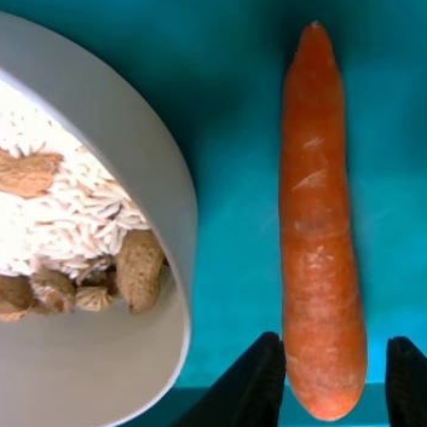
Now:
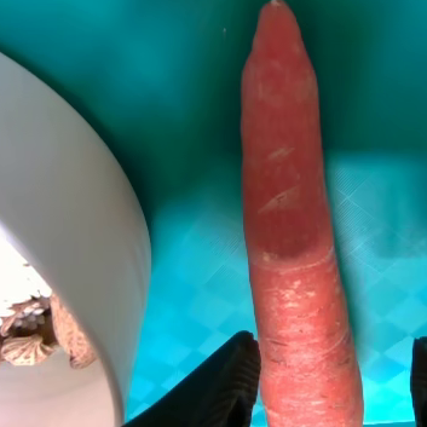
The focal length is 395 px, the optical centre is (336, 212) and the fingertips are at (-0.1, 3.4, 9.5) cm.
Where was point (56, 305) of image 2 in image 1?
[122, 260]
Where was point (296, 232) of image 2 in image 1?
[322, 207]
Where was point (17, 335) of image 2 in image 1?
[88, 285]
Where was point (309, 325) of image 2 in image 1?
[328, 284]
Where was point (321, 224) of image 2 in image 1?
[341, 201]
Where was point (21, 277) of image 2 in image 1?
[95, 237]
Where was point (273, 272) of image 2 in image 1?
[302, 238]
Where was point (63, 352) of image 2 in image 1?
[124, 301]
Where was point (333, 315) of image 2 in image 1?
[347, 277]
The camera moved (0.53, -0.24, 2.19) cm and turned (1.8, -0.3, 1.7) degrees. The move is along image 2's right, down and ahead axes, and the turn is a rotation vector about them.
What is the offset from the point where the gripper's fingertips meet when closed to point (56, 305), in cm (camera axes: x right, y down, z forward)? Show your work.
In image 1: (122, 260)
Lens distortion: small
Without the rotation = (122, 260) rotated by (-1.8, 0.3, -1.7) degrees = (125, 279)
Parallax in x = 125 - 56 = 69 px
Pixels from centre = 125 - 336 = -211 px
Depth = (focal length · move right - pixels from centre · move ahead) / parallax = (395 · 0.53 - (-211) · 2.19) / 69 = (209.35 - (-462.09)) / 69 = 671.44 / 69 = 9.7 cm
Right of the camera = (x - centre x) · depth / focal length = (56 - 336) · 9.7 / 395 = -6.9 cm
Down from the camera = (y - centre y) · depth / focal length = (305 - 212) · 9.7 / 395 = 2.3 cm
Offset = (right, down, depth) - fingertips = (-6.9, 2.3, 9.7) - (-0.1, 3.4, 9.5) = (-6.8, -1.1, 0.2) cm
Between the fingers? no
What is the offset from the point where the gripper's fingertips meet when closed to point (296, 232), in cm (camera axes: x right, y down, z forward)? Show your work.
In image 1: (322, 207)
Lens distortion: small
Without the rotation = (322, 207) rotated by (-1.8, 0.3, -1.7) degrees = (324, 220)
Parallax in x = 324 - 296 = 28 px
Pixels from centre = 324 - 336 = -12 px
Depth = (focal length · move right - pixels from centre · move ahead) / parallax = (395 · 0.53 - (-12) · 2.19) / 28 = (209.35 - (-26.28)) / 28 = 235.63 / 28 = 8.4 cm
Right of the camera = (x - centre x) · depth / focal length = (296 - 336) · 8.4 / 395 = -0.9 cm
Down from the camera = (y - centre y) · depth / focal length = (232 - 212) · 8.4 / 395 = 0.4 cm
Offset = (right, down, depth) - fingertips = (-0.9, 0.4, 8.4) - (-0.1, 3.4, 9.5) = (-0.8, -3.0, -1.1) cm
Between the fingers? no
